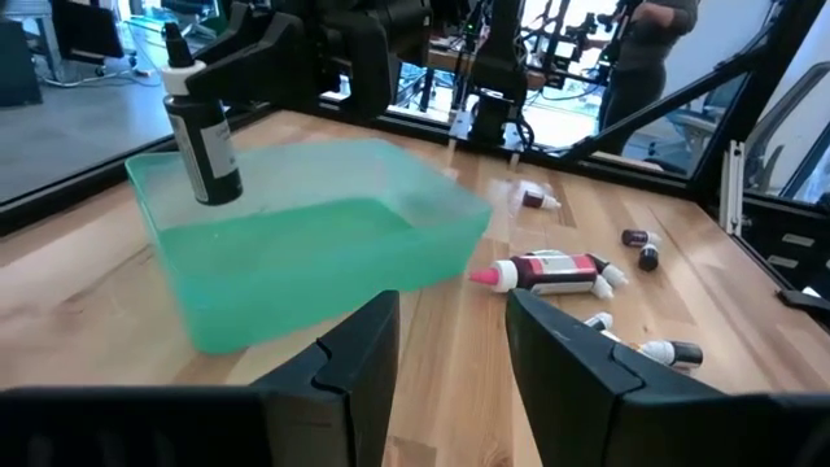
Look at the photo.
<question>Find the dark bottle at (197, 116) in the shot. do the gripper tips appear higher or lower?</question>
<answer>lower</answer>
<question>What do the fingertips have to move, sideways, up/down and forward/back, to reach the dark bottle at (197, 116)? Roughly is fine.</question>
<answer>left: 0.15 meters / up: 0.04 meters / forward: 0.18 meters</answer>
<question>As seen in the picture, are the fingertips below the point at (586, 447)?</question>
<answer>no</answer>
